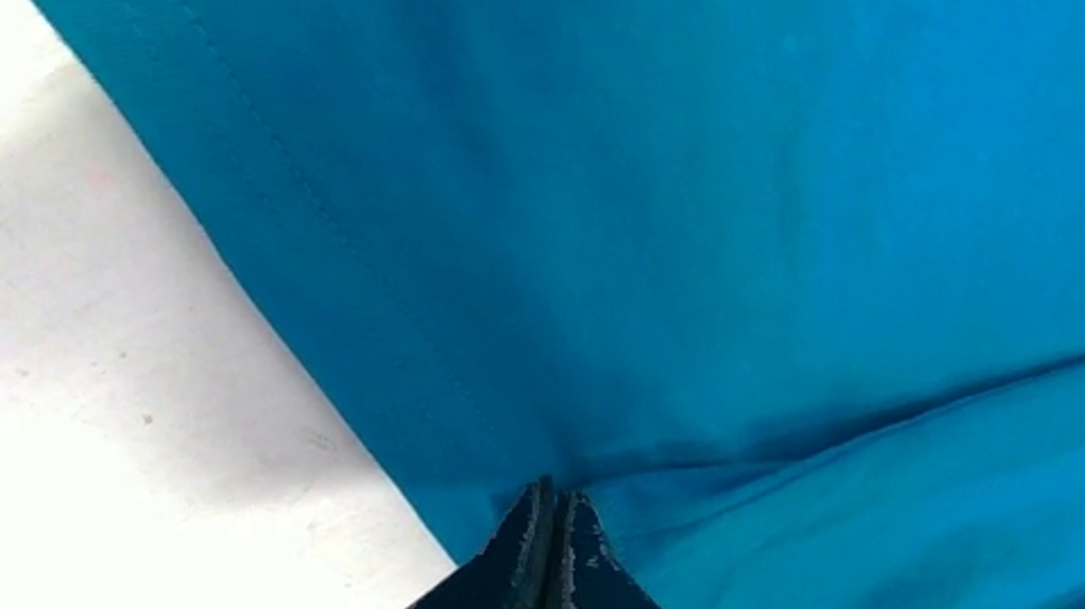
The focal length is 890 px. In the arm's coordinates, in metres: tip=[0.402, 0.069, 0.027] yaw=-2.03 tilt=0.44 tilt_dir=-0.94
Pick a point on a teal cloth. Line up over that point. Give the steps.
Teal cloth: pixel (848, 213)
Spot straight below the gripper: (545, 459)
Error right in the image ≈ 0.053 m
Error up in the image ≈ 0.044 m
Image right, in the arm's axes = (cos(yaw), sin(yaw)) = (cos(-2.03), sin(-2.03)) = (-0.443, -0.896)
Image up, in the arm's axes = (-sin(yaw), cos(yaw)) = (0.896, -0.443)
Move = error right × image right + error up × image up = 0.053 × (-0.443, -0.896) + 0.044 × (0.896, -0.443) = (0.016, -0.067) m
Target = tip + move = (0.402, 0.069) + (0.016, -0.067) = (0.418, 0.002) m
Distance to move = √(0.016² + (-0.067)²) = 0.069 m
Lined up before moving (within 0.02 m)? 0.069 ≥ 0.02, so no
